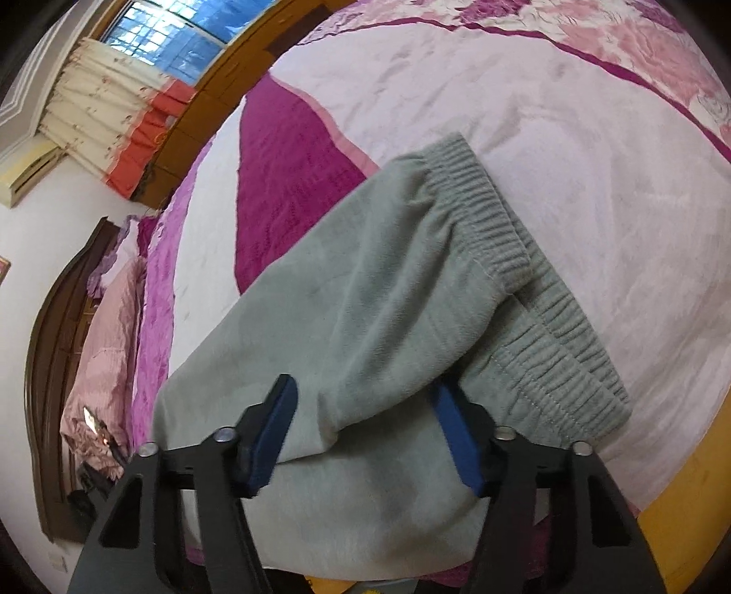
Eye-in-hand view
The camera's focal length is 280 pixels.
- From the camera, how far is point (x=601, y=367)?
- ~7.9 cm.
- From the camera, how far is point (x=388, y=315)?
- ~11.5 cm.
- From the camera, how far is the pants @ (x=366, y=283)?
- ~12.7 cm.
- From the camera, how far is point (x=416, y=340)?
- ~11.0 cm.
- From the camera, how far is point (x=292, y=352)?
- ~17.3 cm.
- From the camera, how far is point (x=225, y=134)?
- ~81.2 cm.
